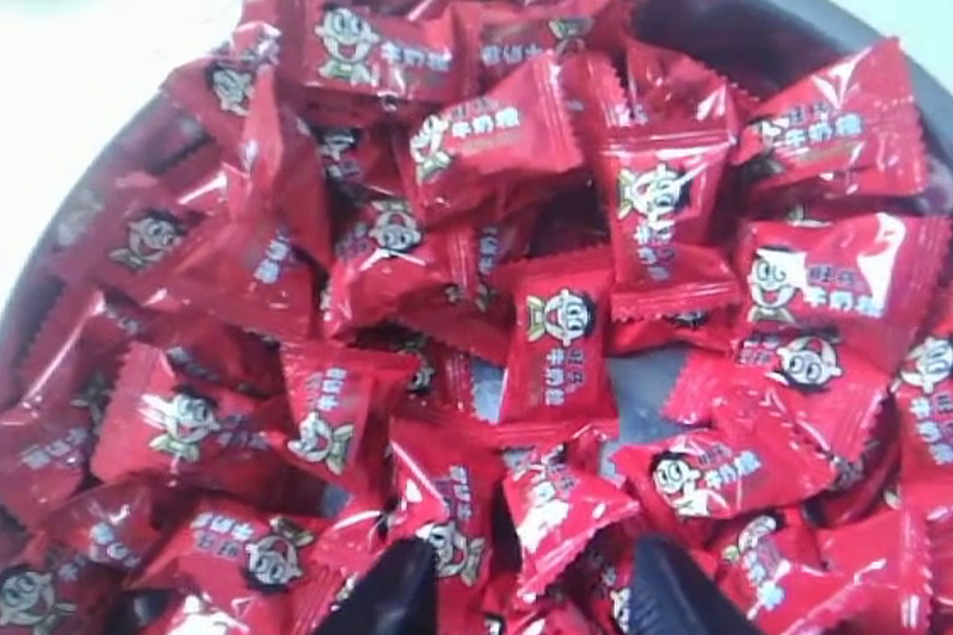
- Give the lateral move that would center the gripper on the red candies at x=559, y=341. Roughly is fine.
- 6 millimeters right
- What forward distance along the gripper's axis separates the fingertips from the red candies at x=559, y=341? Roughly is fine.
- 77 millimeters
